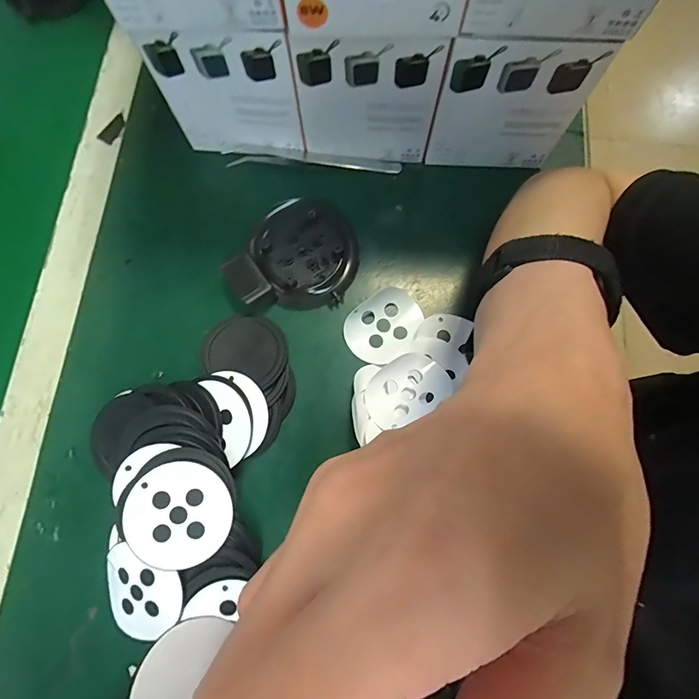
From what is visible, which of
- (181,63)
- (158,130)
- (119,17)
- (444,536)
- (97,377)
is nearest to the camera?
(444,536)

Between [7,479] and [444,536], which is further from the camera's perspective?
[7,479]

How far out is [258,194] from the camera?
33.4 cm

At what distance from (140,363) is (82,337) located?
1.93 inches

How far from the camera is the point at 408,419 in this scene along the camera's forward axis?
0.920 ft

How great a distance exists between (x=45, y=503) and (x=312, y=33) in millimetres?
350

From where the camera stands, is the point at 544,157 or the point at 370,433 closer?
the point at 370,433

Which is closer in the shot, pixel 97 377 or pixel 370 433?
pixel 370 433

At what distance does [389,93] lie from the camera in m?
0.277

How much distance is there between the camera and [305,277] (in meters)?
0.317

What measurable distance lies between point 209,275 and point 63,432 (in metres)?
0.155

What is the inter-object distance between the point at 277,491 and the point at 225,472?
0.046 meters

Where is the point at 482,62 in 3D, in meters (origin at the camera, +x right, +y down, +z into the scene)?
(0.083, -0.178, 0.250)

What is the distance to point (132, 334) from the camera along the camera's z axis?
0.313m

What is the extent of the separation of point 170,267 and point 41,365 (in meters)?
0.118

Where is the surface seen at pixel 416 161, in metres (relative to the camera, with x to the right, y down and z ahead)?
(0.057, -0.158, 0.340)

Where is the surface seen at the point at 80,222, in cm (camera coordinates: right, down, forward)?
(-22.0, -10.4, 33.1)

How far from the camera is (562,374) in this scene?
115mm

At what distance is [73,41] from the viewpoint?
403 mm

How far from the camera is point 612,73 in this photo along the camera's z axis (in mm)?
270

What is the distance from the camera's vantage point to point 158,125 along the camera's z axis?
35.2 centimetres

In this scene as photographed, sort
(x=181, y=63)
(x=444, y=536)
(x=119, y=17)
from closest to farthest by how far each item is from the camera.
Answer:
1. (x=444, y=536)
2. (x=119, y=17)
3. (x=181, y=63)

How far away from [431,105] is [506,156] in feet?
0.263
